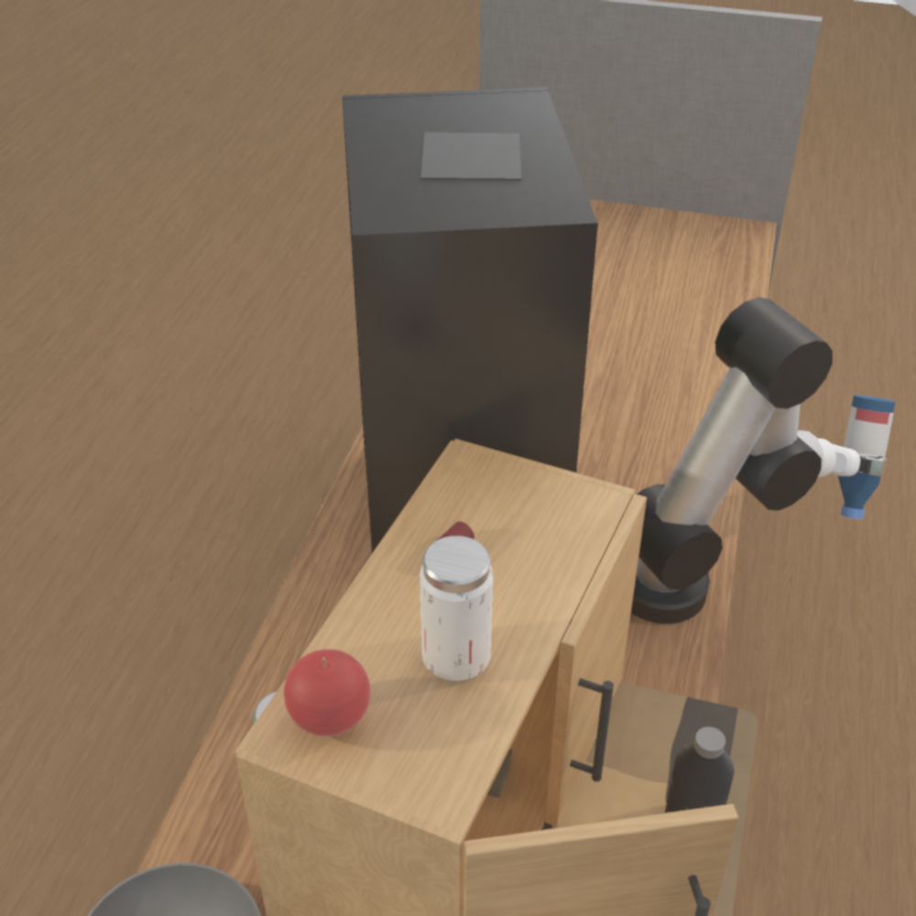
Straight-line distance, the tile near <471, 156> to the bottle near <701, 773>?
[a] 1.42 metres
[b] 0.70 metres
[b]
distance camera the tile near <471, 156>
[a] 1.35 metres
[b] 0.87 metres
[a]
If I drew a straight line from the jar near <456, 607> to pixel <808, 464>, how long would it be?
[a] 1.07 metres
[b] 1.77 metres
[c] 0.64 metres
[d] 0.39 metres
[c]
